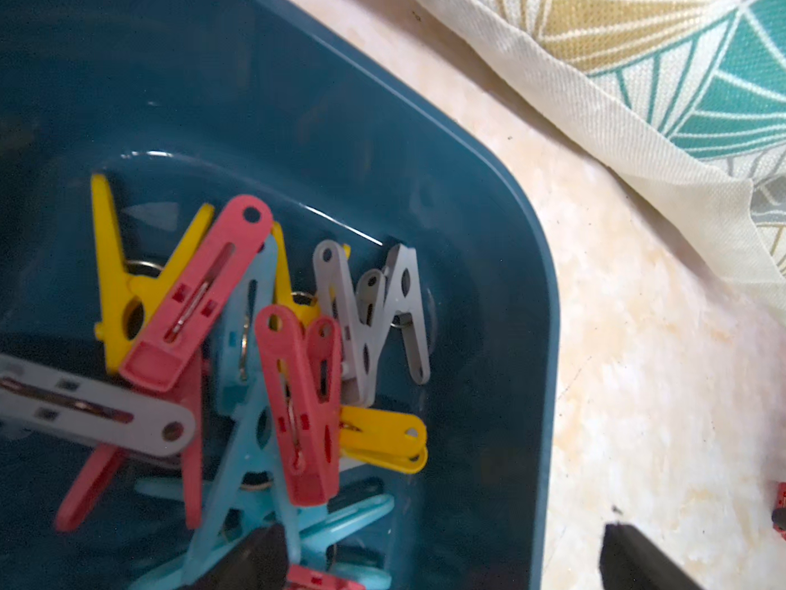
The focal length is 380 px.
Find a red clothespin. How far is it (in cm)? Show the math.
Pixel: (299, 357)
Endpoints: (293, 313), (329, 498)
Size in pixels = √((329 - 293)² + (498 - 313)²) = 188 px
Real size ≈ 5.2 cm
Depth = focal length · real size / size in pixels = 380 · 5.2 / 188 = 10.5 cm
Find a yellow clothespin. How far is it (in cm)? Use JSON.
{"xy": [381, 437], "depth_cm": 12.5}
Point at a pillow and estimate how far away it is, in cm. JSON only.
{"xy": [771, 113], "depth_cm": 15.9}
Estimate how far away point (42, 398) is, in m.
0.094
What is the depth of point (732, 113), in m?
0.157
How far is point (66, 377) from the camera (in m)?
0.096
